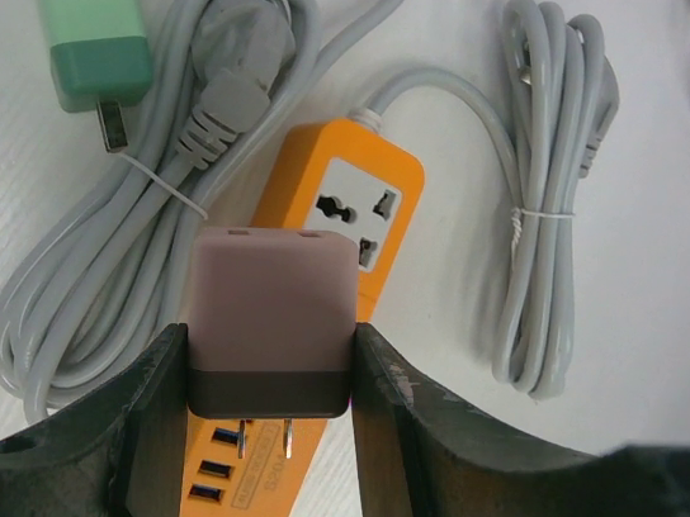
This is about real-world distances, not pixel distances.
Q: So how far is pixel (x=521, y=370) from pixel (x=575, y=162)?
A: about 94 millimetres
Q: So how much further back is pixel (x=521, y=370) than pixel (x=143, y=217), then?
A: about 88 millimetres
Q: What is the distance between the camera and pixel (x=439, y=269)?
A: about 262 millimetres
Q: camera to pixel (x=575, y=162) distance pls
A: about 242 millimetres
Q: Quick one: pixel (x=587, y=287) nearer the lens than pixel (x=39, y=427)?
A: no
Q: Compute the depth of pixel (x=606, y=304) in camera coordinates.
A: about 321 millimetres
